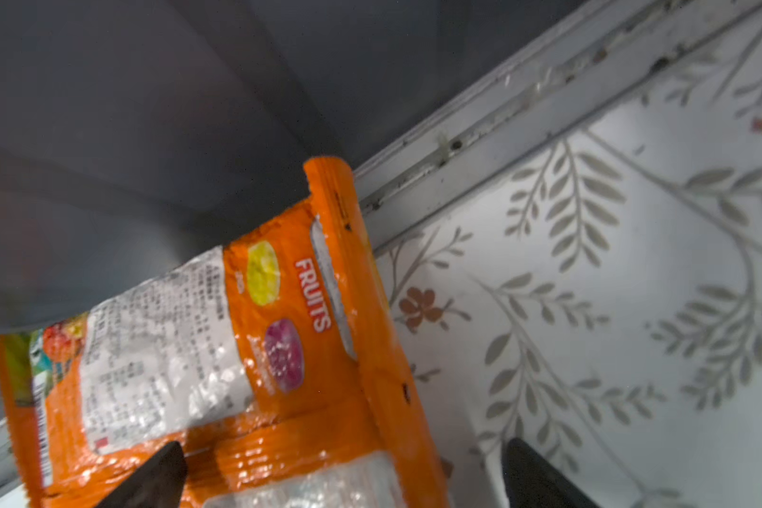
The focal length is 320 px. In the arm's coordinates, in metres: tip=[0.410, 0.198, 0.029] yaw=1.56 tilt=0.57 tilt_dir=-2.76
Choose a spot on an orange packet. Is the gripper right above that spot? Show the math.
Orange packet: pixel (202, 367)
Going straight down, the gripper lands at: (341, 457)
Offset right in the image ~ -0.038 m
Offset up in the image ~ 0.026 m
Image right, in the arm's axes = (cos(yaw), sin(yaw)) = (cos(1.56), sin(1.56)) = (0.011, 1.000)
Image up, in the arm's axes = (-sin(yaw), cos(yaw)) = (-1.000, 0.011)
Move = offset right * image right + offset up * image up = -0.038 * (0.011, 1.000) + 0.026 * (-1.000, 0.011) = (-0.026, -0.038) m
New position = tip + move = (0.410, 0.198) + (-0.026, -0.038) = (0.384, 0.160) m
Distance to move = sqrt((-0.026)**2 + (-0.038)**2) = 0.046 m
Lined up (within 0.02 m)? 0.046 >= 0.02, so no
